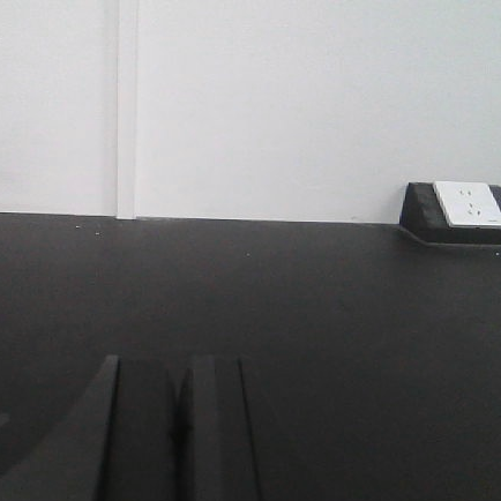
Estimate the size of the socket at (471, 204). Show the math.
Real size ~ 8.9 cm
Opposite edges: (440, 204), (498, 204)
Size in pixels = 498 - 440 = 58 px
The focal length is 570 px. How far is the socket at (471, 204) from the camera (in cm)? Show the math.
Depth = focal length * real size / size in pixels = 570 * 8.9 / 58 = 87.5 cm
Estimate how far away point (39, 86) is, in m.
0.789
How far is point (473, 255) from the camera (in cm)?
77.7
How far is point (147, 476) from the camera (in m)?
0.085
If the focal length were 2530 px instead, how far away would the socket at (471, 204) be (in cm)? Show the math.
Depth = focal length * real size / size in pixels = 2530 * 8.9 / 58 = 388.2 cm
